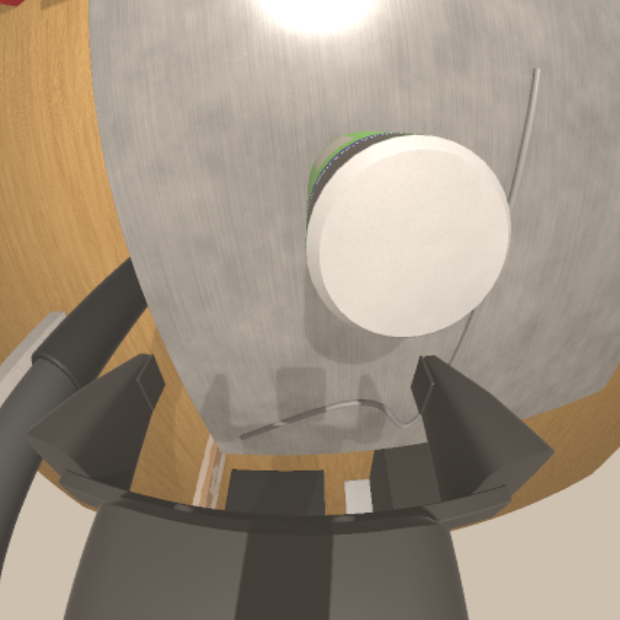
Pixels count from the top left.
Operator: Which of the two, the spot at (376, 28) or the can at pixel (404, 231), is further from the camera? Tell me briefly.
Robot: The spot at (376, 28) is further.
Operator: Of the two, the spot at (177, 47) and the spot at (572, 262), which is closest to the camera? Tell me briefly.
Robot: The nearer one is the spot at (177, 47).
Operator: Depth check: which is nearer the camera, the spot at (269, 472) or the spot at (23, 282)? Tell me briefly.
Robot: The nearer one is the spot at (23, 282).
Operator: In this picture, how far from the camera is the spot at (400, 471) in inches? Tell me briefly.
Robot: It's roughly 44.5 in from the lens.
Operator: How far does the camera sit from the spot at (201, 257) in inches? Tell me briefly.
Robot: 8.2 in from the camera.
